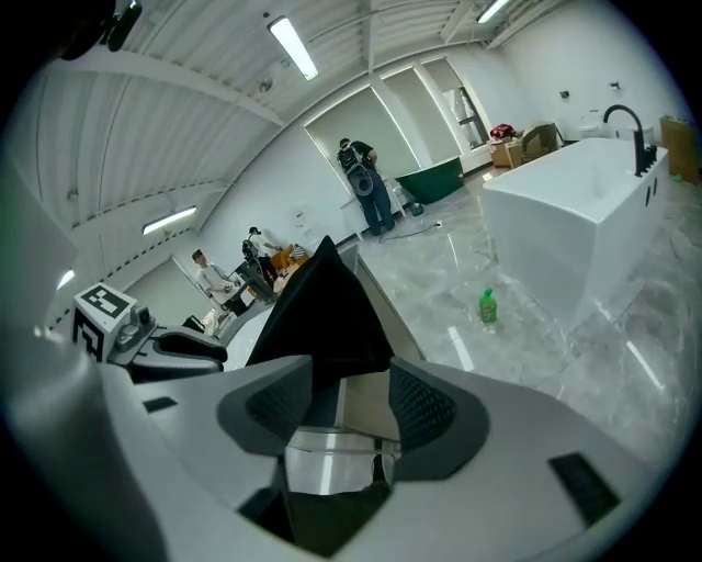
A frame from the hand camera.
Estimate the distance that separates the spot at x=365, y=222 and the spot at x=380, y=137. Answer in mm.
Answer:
Looks like 1772 mm.
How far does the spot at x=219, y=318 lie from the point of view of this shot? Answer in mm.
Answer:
About 2985 mm.
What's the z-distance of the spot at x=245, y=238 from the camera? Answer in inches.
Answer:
Depth: 148.1 in.
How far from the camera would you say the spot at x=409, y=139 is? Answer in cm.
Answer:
About 263.7 cm.
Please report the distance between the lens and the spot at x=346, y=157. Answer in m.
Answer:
Close to 2.180 m.
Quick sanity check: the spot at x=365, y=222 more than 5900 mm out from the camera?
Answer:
No
